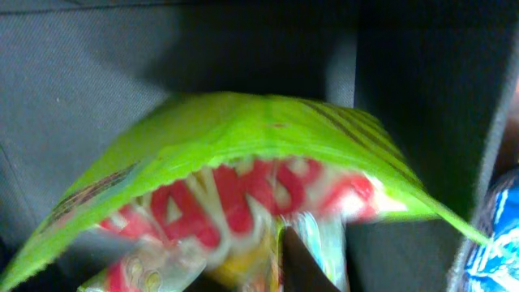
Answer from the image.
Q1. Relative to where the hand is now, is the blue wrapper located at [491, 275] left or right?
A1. The blue wrapper located at [491, 275]? right.

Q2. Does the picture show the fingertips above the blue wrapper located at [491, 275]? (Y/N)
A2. Y.

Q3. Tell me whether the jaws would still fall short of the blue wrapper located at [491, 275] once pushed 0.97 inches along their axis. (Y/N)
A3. Y.

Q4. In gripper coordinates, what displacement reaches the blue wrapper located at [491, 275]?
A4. Go 5.5 inches right, 2.7 inches down and 1.5 inches forward.

